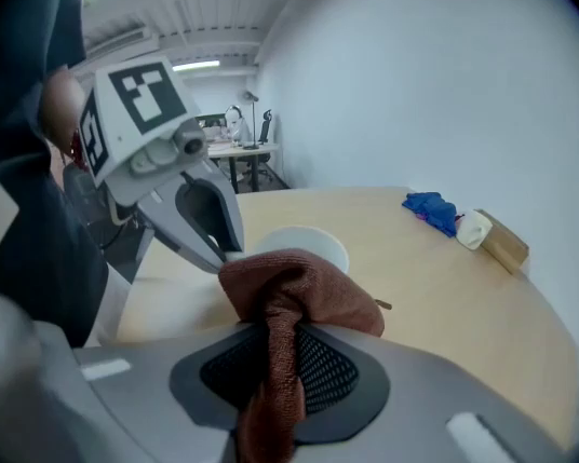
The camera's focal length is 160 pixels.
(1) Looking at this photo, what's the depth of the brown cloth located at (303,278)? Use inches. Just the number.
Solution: 3.7
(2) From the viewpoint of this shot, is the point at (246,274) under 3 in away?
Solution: no
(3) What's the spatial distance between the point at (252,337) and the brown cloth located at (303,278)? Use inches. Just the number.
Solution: 1.7
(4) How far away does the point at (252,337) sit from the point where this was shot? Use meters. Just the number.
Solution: 0.077
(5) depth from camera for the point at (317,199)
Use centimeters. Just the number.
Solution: 49.0
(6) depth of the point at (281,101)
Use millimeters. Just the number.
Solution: 2348
